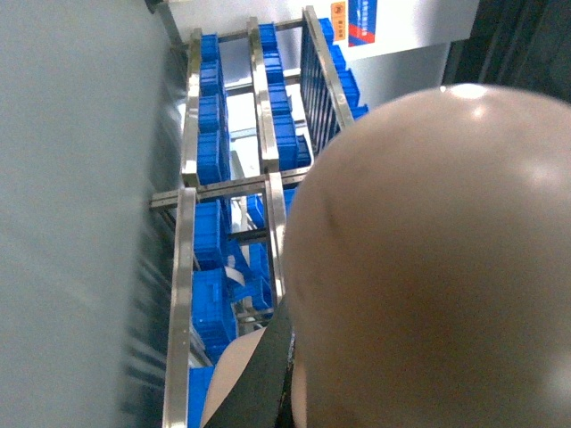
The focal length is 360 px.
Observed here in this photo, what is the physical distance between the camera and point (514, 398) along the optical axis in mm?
47

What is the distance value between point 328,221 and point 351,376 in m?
0.02

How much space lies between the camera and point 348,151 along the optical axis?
0.06 metres

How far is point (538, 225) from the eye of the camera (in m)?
0.05

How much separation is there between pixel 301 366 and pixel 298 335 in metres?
0.01

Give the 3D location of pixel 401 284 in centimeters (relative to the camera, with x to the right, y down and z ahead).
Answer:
(1.4, 0.9, 4.8)

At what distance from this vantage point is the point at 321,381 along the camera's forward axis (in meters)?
0.06

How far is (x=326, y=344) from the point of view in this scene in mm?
55

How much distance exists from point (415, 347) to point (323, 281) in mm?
16

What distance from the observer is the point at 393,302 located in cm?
4.9

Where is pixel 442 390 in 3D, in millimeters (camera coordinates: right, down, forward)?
(20, 23, 48)

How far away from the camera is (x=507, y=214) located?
47mm

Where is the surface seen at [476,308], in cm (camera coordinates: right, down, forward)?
(2.4, 1.1, 4.6)

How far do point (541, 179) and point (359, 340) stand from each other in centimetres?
3.3

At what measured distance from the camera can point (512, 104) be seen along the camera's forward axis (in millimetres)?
54

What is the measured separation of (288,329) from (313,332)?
0.03m

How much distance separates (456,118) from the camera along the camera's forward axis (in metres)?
0.05
